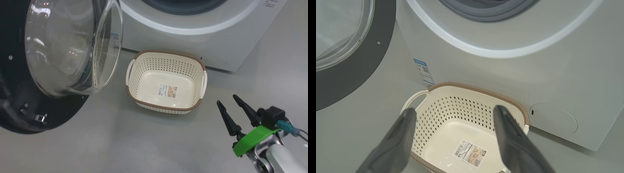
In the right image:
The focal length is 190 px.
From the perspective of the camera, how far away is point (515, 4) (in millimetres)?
344

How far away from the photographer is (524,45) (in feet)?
1.288

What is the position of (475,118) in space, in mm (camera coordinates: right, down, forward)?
(16, 93, 567)

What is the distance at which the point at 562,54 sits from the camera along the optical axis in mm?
337

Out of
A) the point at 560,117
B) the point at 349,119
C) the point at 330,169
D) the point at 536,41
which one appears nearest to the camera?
the point at 536,41

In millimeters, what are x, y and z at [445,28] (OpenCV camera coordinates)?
(-62, -149, 491)

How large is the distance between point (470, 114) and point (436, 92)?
12.3 centimetres

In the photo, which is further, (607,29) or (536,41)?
(536,41)

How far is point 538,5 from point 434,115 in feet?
1.279

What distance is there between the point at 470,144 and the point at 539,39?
329mm

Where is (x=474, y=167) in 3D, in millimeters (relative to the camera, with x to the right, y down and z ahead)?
(11, 205, 486)

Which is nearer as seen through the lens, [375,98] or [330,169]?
[330,169]

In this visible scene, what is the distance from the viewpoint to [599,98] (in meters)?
0.352

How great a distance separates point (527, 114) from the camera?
40.4 cm

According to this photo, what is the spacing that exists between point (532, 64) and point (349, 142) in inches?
24.50

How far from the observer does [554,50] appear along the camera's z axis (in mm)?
340

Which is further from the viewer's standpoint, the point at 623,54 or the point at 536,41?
the point at 536,41

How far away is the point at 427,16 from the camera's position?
0.496m

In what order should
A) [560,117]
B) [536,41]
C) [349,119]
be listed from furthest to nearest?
[349,119] → [560,117] → [536,41]

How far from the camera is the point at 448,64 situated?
0.560 meters

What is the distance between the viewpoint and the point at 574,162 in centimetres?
47.0

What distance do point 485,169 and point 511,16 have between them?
0.358 metres

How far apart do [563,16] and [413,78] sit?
0.634 meters
